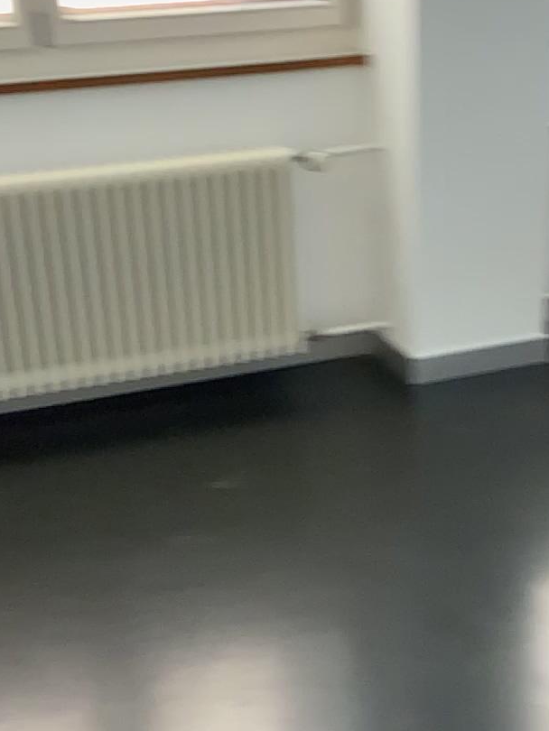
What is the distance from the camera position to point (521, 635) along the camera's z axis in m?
2.91

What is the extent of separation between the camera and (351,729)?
8.63 ft

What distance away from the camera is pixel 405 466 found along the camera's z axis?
3.73 meters

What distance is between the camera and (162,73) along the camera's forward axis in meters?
4.08

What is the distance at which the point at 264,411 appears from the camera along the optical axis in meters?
4.12

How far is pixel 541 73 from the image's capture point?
4327 mm

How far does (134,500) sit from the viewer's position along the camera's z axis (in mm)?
3609

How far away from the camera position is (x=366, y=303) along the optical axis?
450 cm

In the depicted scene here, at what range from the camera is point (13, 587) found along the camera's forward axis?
322 cm
